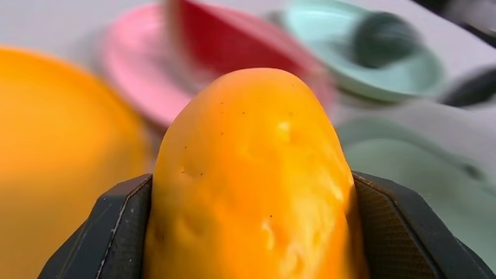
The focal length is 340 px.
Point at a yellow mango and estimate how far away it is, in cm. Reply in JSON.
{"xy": [256, 274], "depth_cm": 6.4}
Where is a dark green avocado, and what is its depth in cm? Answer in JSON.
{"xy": [383, 39], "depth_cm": 33.5}
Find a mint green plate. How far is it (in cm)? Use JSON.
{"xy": [420, 81], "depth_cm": 36.5}
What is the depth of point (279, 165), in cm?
7.5
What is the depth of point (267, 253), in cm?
6.5
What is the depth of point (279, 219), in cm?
6.9
